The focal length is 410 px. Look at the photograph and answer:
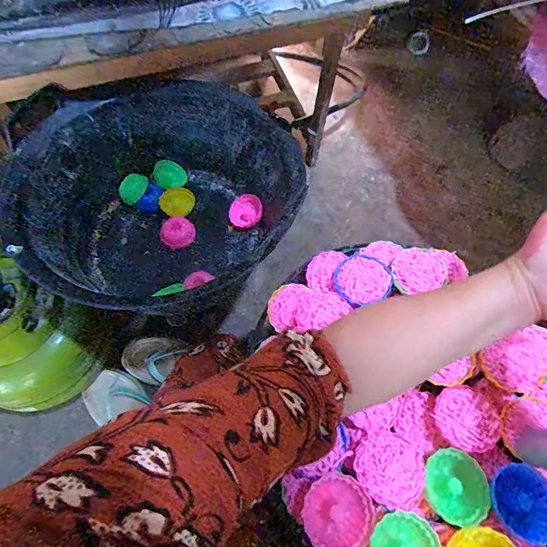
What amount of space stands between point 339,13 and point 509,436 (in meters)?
0.653

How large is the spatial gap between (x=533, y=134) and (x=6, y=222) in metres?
1.239

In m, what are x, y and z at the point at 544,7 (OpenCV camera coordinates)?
(0.441, -0.433, 0.661)

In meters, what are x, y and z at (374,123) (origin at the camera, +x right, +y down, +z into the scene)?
(0.303, -0.452, 1.221)

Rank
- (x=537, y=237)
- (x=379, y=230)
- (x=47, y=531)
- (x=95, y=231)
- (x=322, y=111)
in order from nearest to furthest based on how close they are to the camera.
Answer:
(x=47, y=531) < (x=537, y=237) < (x=95, y=231) < (x=322, y=111) < (x=379, y=230)

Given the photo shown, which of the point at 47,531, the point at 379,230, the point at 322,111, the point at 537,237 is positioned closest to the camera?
the point at 47,531

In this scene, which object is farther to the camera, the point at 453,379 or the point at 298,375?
the point at 453,379

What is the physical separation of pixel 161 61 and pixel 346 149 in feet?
2.034

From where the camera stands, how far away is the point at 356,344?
1.012 ft

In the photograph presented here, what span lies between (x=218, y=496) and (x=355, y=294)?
0.910 ft

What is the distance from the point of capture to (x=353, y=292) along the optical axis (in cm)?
44.4

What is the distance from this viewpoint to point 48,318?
627 millimetres

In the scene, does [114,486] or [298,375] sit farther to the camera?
[298,375]

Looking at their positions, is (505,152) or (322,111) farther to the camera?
(505,152)

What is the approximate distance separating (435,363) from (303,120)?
803 mm

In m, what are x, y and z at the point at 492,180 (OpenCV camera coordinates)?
(0.583, -0.250, 1.086)

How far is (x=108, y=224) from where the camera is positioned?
701mm

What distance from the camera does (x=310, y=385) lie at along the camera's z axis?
288 mm

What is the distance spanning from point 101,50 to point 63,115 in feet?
0.371

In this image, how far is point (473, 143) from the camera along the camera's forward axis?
1.122m

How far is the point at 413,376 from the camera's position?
333 mm

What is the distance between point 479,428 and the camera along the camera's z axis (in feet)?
1.271

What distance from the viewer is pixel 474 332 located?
32.8 centimetres
